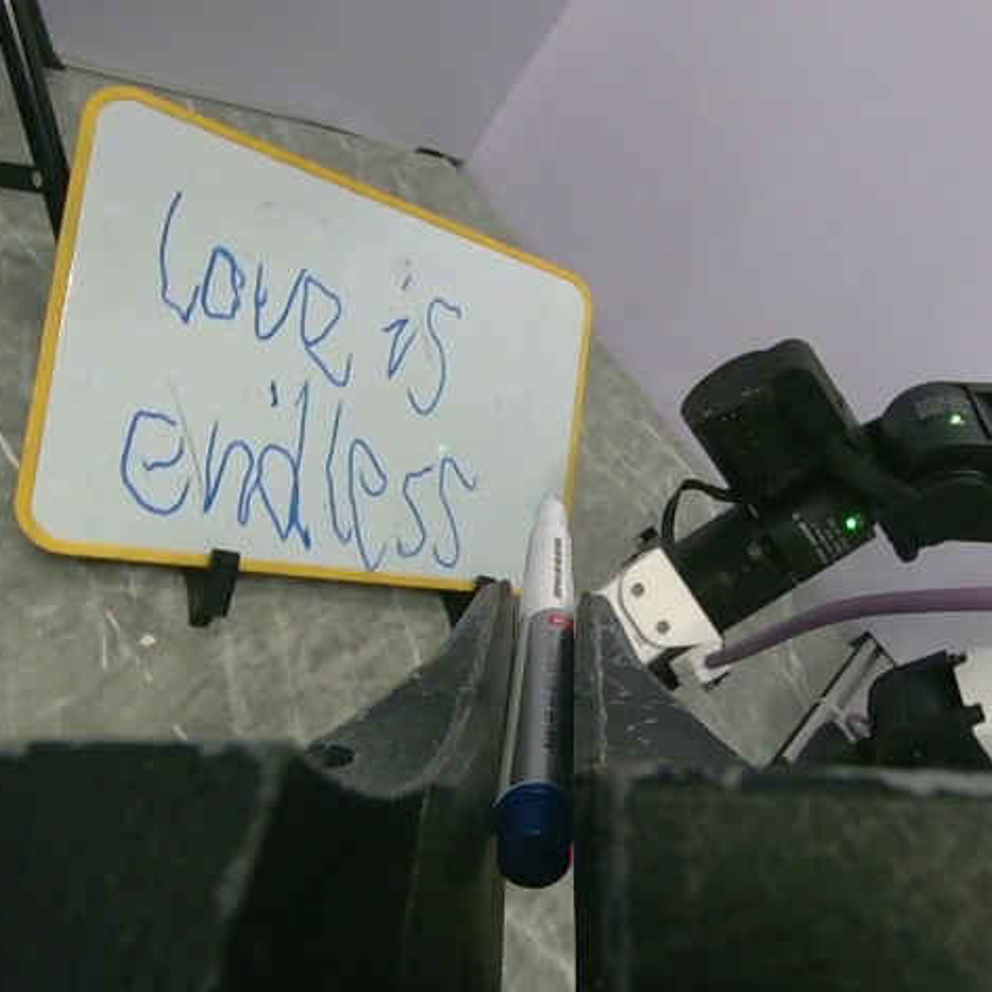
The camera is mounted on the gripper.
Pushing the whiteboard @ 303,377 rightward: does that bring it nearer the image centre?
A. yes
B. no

A

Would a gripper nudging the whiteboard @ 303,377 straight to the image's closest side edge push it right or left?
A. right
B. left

B

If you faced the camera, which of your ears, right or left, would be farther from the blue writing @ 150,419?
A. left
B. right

A

